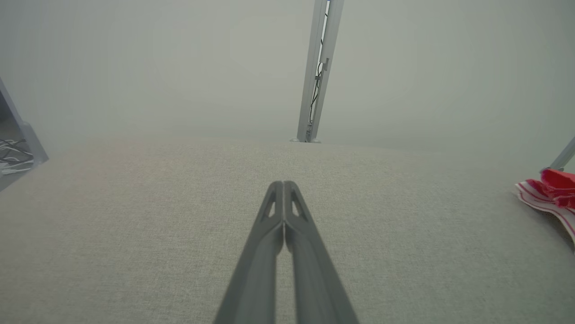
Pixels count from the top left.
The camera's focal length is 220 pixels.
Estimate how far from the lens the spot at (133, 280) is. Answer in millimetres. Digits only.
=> 201
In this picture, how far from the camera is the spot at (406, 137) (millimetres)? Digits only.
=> 794
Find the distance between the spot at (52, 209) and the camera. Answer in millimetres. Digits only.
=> 264
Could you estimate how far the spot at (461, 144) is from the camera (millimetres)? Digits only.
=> 803
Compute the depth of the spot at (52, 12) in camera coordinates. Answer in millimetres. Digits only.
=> 558
